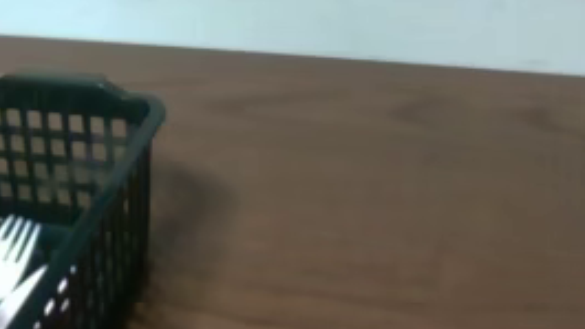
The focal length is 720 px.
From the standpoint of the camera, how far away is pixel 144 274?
37.3 centimetres

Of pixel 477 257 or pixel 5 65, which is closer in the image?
pixel 477 257

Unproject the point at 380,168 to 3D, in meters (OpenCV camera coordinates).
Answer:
(0.056, 0.003, 0.470)

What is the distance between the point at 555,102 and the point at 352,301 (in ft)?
0.914

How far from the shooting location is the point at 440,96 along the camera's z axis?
56.2cm

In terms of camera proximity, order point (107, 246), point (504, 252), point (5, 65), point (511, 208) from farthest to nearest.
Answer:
point (5, 65) > point (511, 208) > point (504, 252) > point (107, 246)

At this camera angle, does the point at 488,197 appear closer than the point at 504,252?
No

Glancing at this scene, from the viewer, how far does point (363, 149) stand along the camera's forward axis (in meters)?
0.491

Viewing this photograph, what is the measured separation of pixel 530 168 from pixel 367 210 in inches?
4.77

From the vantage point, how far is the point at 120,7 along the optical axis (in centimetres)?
62.6

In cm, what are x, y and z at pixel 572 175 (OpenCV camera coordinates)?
(17.7, 0.8, 46.9)

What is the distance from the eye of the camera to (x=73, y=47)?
63.3 cm

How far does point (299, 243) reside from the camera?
0.401 meters

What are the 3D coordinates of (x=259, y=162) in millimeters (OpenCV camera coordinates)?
(-23, -1, 474)

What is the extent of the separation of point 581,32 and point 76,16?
0.423 m

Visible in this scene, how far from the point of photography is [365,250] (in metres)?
0.398

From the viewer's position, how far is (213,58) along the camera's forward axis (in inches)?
24.17

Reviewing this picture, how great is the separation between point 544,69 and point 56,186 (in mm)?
405

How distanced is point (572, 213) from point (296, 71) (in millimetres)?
251

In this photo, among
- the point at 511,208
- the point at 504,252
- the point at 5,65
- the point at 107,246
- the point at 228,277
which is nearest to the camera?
the point at 107,246

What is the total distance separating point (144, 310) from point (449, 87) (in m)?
0.325

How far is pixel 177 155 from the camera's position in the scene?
48.0 centimetres
